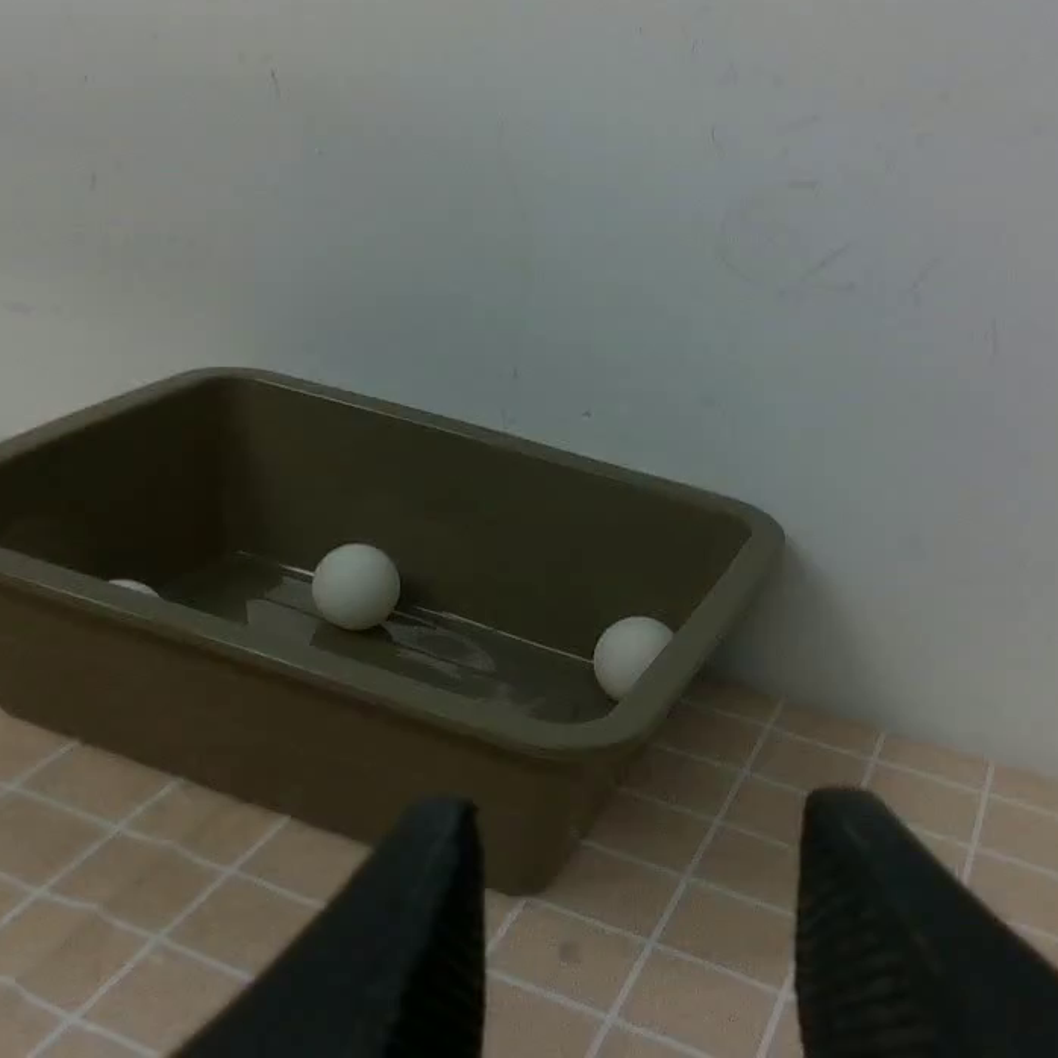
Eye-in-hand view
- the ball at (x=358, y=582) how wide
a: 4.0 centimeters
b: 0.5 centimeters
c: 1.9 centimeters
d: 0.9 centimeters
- a
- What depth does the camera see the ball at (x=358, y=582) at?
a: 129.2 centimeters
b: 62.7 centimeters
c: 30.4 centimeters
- b
